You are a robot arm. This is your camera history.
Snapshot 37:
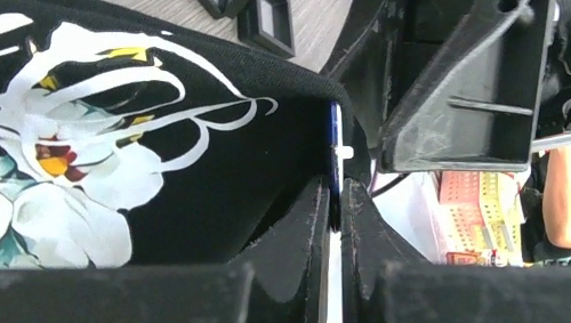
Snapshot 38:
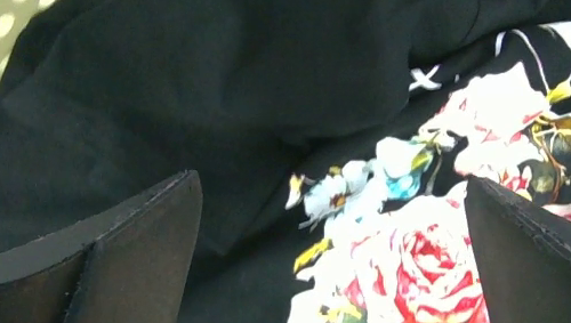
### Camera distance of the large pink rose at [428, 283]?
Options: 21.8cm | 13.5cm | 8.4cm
21.8cm

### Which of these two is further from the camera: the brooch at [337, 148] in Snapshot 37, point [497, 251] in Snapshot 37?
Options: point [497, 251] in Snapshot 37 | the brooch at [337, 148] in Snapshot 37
point [497, 251] in Snapshot 37

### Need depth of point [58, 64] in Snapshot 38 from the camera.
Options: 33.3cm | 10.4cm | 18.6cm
18.6cm

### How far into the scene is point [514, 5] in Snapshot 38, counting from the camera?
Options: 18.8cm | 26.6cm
18.8cm

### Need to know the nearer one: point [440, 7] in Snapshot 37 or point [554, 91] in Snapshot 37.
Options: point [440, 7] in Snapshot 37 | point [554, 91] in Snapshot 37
point [440, 7] in Snapshot 37

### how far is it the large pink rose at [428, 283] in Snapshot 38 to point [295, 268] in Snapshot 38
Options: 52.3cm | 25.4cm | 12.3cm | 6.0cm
6.0cm

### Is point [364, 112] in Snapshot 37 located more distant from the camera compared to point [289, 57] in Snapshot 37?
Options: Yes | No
No

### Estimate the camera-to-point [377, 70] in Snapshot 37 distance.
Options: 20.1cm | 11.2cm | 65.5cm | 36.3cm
20.1cm

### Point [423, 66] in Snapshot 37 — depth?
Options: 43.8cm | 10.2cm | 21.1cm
21.1cm

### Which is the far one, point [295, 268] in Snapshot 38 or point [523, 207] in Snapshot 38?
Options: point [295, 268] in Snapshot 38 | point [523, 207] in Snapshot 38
point [295, 268] in Snapshot 38

